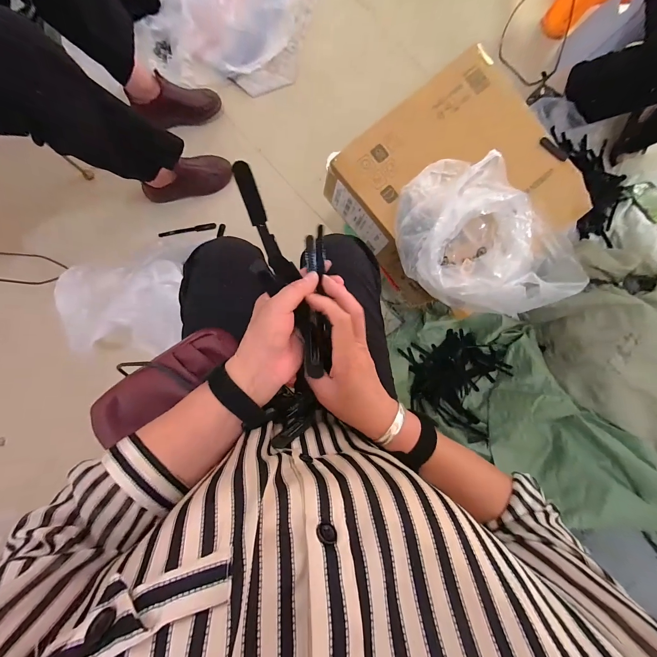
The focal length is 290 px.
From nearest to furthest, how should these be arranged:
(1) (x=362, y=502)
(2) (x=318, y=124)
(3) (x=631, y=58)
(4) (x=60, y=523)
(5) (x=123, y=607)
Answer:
(5) (x=123, y=607), (1) (x=362, y=502), (4) (x=60, y=523), (3) (x=631, y=58), (2) (x=318, y=124)

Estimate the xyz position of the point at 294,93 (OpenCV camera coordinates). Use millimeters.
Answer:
(-120, -818, 1019)

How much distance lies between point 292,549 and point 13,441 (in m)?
0.95

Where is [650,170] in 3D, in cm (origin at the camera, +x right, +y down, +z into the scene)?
(92.3, -45.3, 83.6)

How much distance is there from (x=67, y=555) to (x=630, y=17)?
1502mm

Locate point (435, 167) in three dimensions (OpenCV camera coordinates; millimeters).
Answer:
(197, -296, 537)

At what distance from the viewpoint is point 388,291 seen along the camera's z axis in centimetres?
77.4

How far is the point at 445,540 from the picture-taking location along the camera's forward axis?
0.697 ft

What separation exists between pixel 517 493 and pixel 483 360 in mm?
553

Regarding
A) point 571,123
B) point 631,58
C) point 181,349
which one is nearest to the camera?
point 181,349

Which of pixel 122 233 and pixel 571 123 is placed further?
pixel 571 123

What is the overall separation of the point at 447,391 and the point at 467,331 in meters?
0.18

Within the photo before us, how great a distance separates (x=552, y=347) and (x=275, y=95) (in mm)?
1167

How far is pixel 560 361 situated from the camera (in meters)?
0.73

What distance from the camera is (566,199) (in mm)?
576

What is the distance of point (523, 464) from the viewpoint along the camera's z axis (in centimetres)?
67.5

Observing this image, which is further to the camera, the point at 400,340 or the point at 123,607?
the point at 400,340

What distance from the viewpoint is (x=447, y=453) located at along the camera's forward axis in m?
0.33

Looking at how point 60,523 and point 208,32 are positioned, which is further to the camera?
point 208,32

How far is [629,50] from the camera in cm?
75.1

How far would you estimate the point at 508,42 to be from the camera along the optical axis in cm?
103.9

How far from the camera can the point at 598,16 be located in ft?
2.81

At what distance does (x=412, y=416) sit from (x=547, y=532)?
14.7 cm
